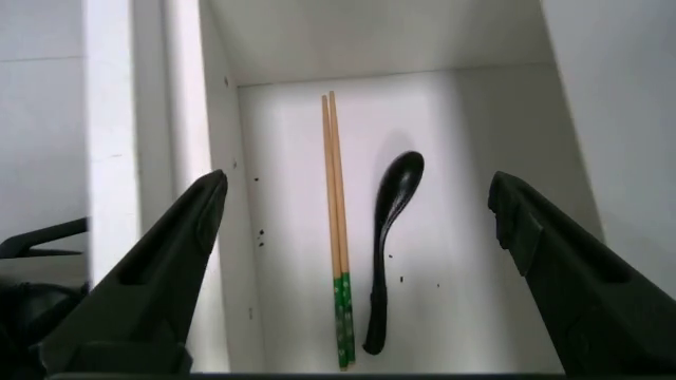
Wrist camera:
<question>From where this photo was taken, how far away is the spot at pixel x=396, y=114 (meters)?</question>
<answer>approx. 0.291m</answer>
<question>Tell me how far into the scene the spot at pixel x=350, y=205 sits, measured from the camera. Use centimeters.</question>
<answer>approx. 27.8cm</answer>
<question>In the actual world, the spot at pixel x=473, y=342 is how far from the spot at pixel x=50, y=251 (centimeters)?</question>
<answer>approx. 48.1cm</answer>
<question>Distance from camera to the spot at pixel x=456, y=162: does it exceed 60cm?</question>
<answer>nope</answer>
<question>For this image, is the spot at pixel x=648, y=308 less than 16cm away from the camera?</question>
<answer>yep</answer>
